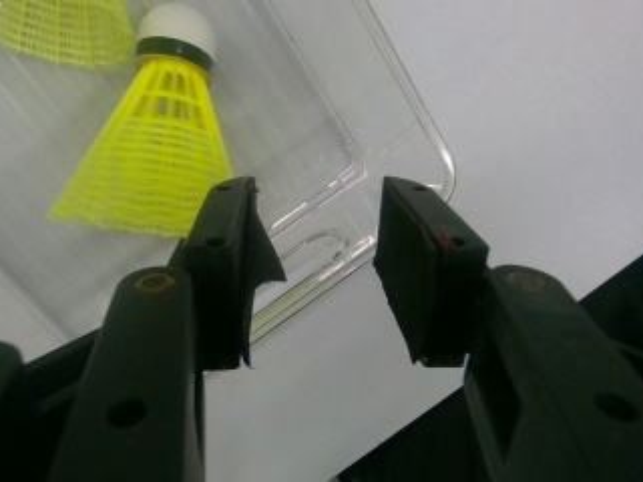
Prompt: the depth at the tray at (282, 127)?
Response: 183 millimetres

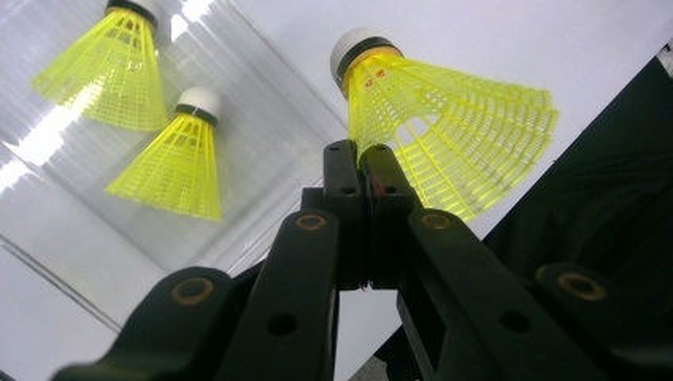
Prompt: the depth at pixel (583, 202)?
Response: 357 millimetres

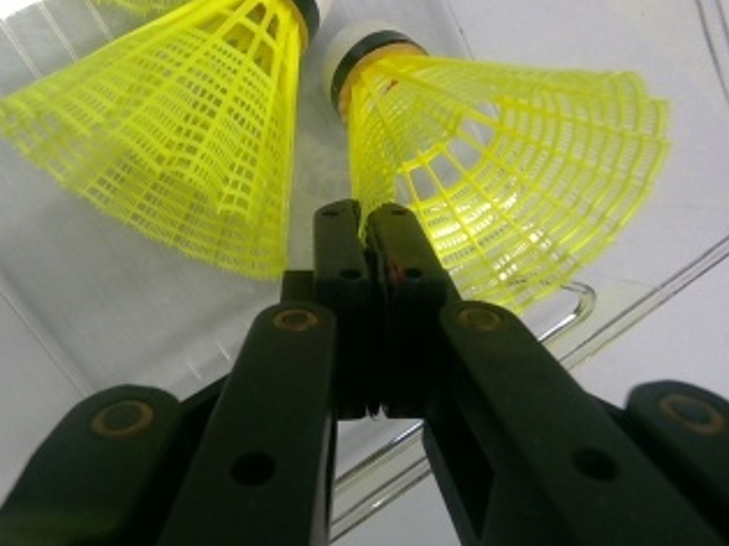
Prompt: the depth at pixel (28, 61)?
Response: 123 millimetres

